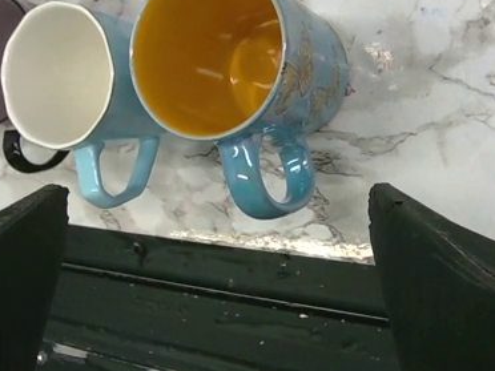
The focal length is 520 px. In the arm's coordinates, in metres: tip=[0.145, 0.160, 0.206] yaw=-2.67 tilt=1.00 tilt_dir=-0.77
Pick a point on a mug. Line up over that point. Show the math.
Mug: pixel (236, 67)
Spot straight below the gripper: (369, 175)
Offset right in the image ≈ -0.080 m
Offset up in the image ≈ 0.070 m
Image right, in the arm's axes = (cos(yaw), sin(yaw)) = (cos(-2.67), sin(-2.67)) = (-0.891, -0.454)
Image up, in the arm's axes = (-sin(yaw), cos(yaw)) = (0.454, -0.891)
Move = offset right * image right + offset up * image up = -0.080 * (-0.891, -0.454) + 0.070 * (0.454, -0.891) = (0.103, -0.026) m
Target = tip + move = (0.145, 0.160) + (0.103, -0.026) = (0.248, 0.134) m
Distance to move = sqrt(0.103^2 + (-0.026)^2) = 0.106 m
Lined up to begin with (within 0.02 m)? 0.106 >= 0.02, so no
